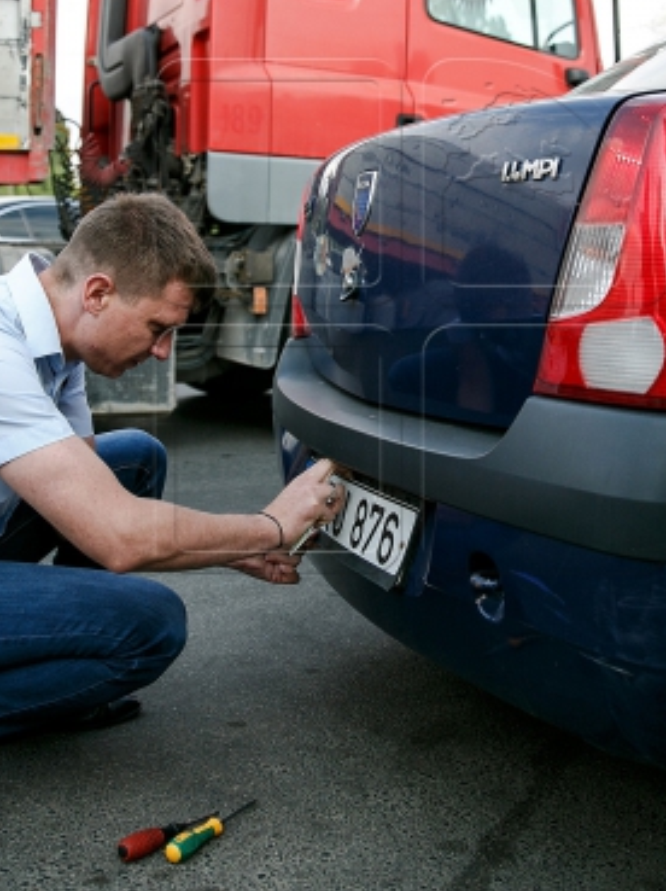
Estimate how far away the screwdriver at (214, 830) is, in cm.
190.4
